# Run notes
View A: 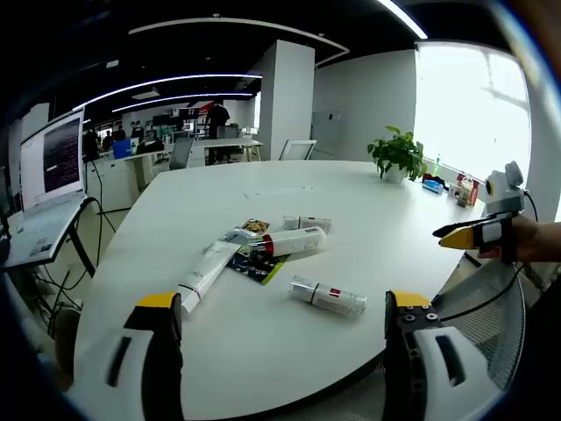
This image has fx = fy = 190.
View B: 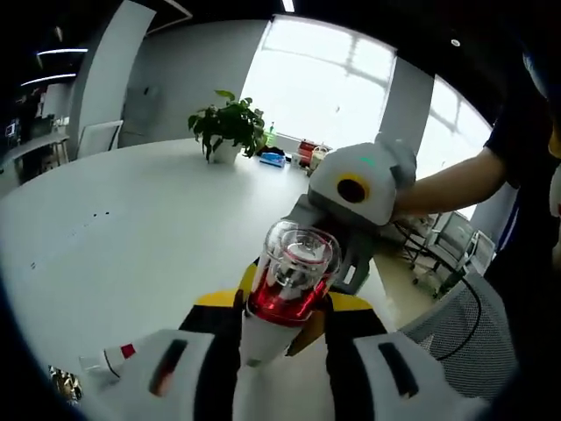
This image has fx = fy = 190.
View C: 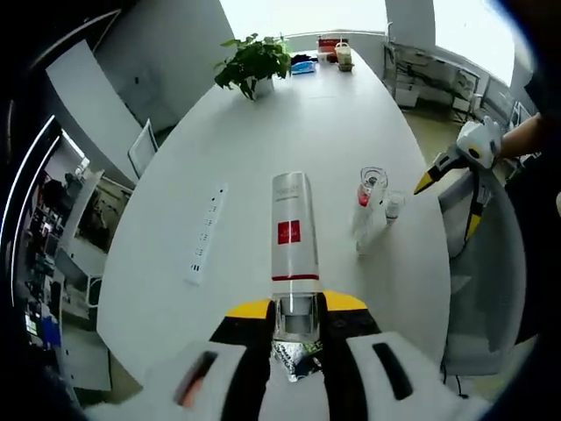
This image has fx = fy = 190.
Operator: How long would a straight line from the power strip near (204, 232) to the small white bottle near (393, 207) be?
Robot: about 17.2 inches
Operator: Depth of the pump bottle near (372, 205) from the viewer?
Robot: about 8.6 inches
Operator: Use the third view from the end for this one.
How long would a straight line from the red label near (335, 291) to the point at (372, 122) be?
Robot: about 120.0 inches
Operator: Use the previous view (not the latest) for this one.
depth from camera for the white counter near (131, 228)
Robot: about 10.2 inches
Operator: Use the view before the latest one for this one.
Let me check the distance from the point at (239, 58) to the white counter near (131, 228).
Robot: about 101.0 inches
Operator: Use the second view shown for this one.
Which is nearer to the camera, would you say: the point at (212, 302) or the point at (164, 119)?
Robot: the point at (212, 302)
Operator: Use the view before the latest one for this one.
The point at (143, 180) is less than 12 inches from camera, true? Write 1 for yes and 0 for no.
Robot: 0
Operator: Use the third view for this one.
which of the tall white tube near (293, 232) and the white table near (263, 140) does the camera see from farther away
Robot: the white table
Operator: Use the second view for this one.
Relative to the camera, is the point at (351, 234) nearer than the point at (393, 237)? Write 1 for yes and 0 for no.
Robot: 1
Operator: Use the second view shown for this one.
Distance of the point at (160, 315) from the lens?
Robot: about 6.2 inches
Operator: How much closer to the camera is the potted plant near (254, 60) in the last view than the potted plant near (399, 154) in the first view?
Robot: 10.1 inches
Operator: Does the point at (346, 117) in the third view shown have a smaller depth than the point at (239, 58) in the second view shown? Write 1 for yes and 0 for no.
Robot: 1
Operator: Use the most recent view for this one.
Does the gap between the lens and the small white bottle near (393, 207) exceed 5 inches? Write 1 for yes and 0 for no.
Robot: 1
